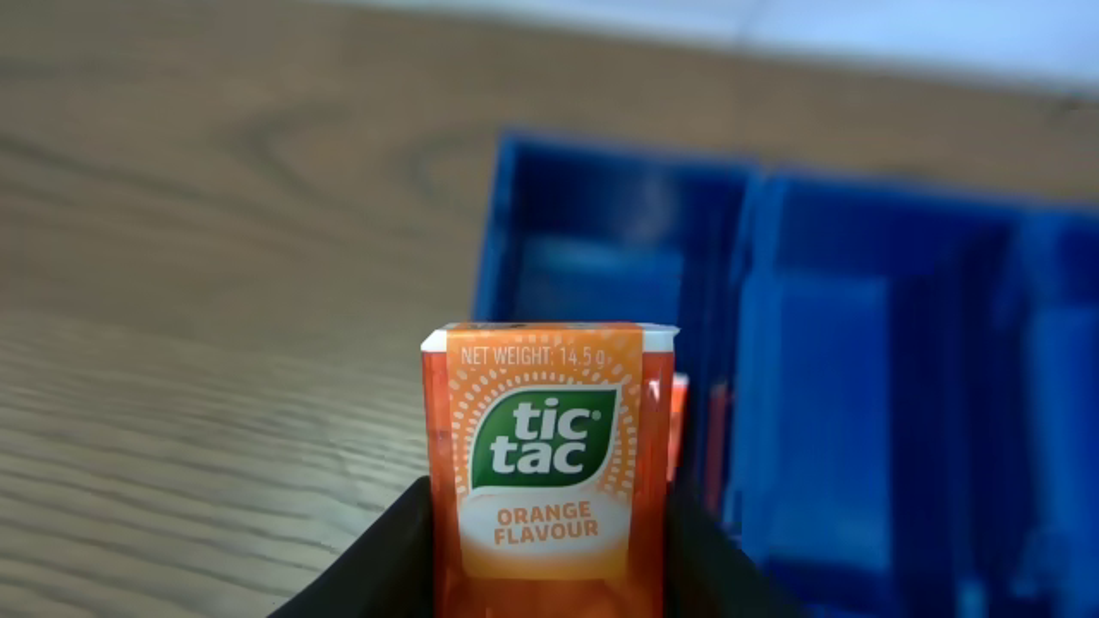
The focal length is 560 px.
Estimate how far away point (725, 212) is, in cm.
22.2
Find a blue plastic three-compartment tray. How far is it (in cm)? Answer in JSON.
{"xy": [880, 302], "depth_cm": 27.1}
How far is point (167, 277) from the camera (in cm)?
27.5
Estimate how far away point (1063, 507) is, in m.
0.173
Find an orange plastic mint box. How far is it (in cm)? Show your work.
Location: (546, 393)
Endpoints: (431, 470), (665, 470)
Size in pixels = 665 - 431 = 234 px
Actual size ≈ 3.2 cm
Distance from the camera = focal length × actual size / size in pixels = 560 × 3.2 / 234 = 7.7 cm
